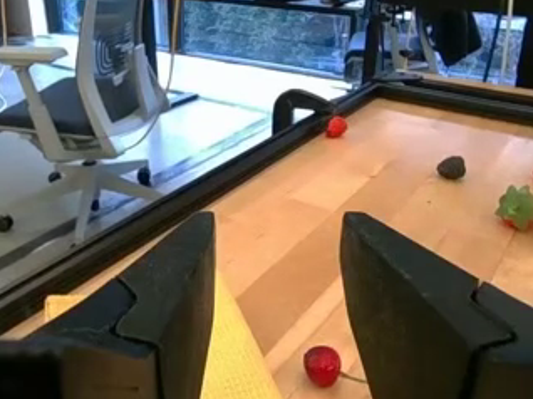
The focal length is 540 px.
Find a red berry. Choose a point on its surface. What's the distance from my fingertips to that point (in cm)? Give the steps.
Where the fingertips would meet: at (279, 238), depth ≈ 11.0 cm
Red berry: at (322, 366), depth ≈ 31.2 cm
Forward = object depth - fingertip depth = 31.2 - 11.0 = 20.2 cm
Right of the fingertips ≈ 4.4 cm
Down from the fingertips ≈ 11.0 cm
Distance = √(forward² + right² + down²) = √(20.2² + 4.4² + 11.0²) = 23.4 cm
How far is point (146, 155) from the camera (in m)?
2.771
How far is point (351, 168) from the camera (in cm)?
59.2
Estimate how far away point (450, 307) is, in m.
0.067
